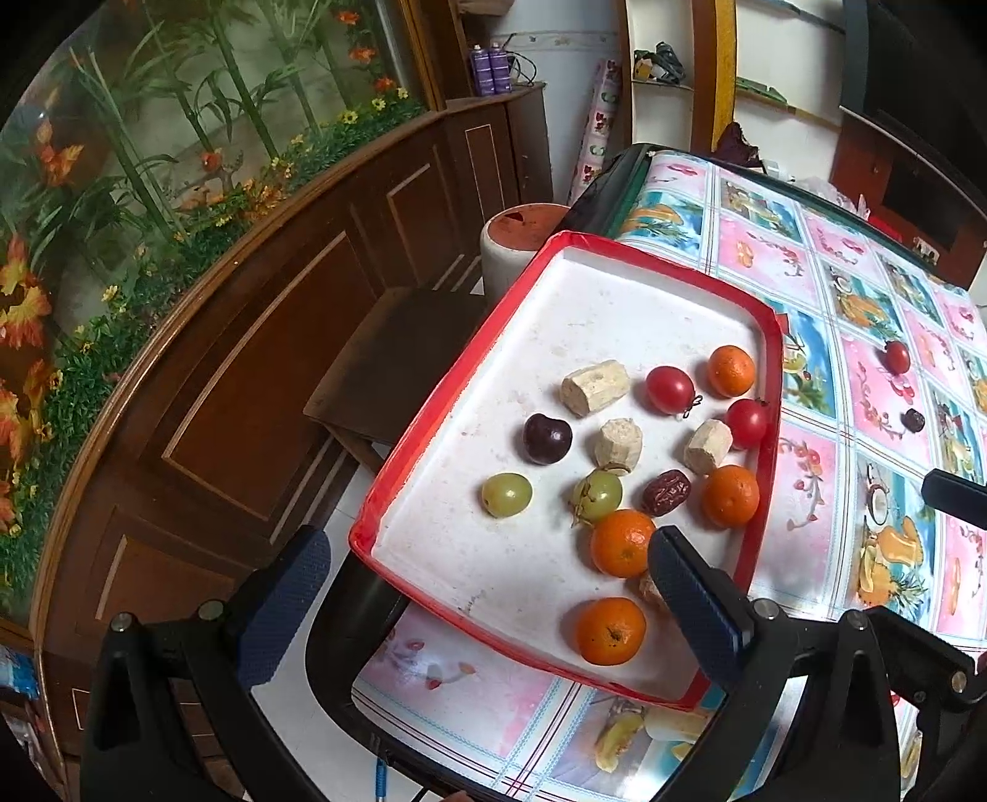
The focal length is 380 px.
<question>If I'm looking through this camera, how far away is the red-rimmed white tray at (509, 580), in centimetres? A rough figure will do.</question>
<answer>Approx. 19 cm.</answer>
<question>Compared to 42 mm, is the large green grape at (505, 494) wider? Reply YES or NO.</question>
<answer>NO.</answer>
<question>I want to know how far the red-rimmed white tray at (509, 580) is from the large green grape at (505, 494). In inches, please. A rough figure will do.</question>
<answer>Approx. 2 in.</answer>
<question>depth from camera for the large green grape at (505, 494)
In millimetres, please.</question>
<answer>Approx. 197 mm.</answer>
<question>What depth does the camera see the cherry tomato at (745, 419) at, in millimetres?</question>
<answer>Approx. 198 mm.</answer>
